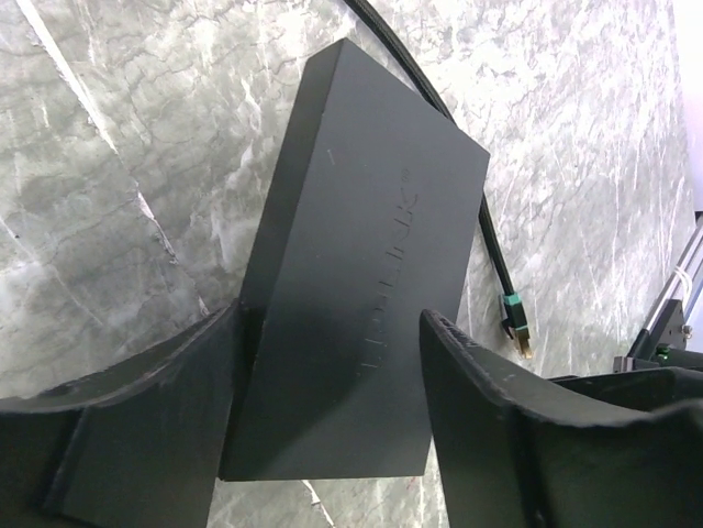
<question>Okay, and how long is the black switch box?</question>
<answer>0.149 metres.</answer>
